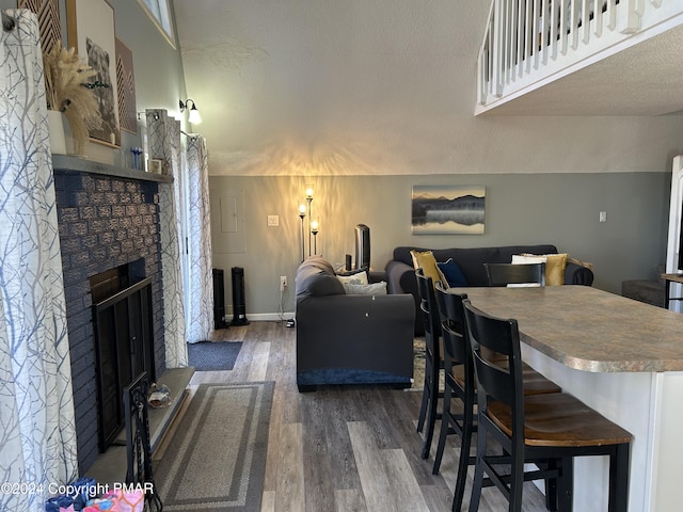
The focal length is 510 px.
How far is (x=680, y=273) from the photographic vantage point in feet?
18.0

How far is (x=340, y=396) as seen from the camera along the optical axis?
3713 mm

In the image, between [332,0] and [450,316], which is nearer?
[450,316]

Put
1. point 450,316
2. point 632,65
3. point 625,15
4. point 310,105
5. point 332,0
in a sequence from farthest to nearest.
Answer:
point 310,105 > point 332,0 > point 632,65 > point 625,15 > point 450,316

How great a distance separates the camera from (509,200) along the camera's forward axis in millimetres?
6234

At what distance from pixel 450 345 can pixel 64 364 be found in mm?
1585

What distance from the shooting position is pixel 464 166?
608 centimetres

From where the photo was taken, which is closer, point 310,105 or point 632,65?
point 632,65

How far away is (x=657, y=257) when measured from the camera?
642 centimetres

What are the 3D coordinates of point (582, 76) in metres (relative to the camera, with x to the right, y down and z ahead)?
(1.76, -1.32, 3.71)

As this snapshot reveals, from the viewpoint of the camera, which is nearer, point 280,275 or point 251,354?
point 251,354

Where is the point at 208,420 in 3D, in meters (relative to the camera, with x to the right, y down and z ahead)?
(-0.86, 1.07, 3.28)

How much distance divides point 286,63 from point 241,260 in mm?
2307

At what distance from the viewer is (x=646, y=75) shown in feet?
12.1

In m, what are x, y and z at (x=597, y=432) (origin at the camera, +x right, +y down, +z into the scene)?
(0.87, 0.60, 1.73)

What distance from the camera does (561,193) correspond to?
20.6ft

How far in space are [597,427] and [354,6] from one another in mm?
4079

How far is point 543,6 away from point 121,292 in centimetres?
362

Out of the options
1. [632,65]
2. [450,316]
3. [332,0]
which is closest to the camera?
[450,316]

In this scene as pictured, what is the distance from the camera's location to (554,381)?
7.34 feet

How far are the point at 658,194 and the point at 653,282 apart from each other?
1.09 m

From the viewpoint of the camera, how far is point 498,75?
185 inches

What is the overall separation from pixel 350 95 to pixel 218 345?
2891 millimetres
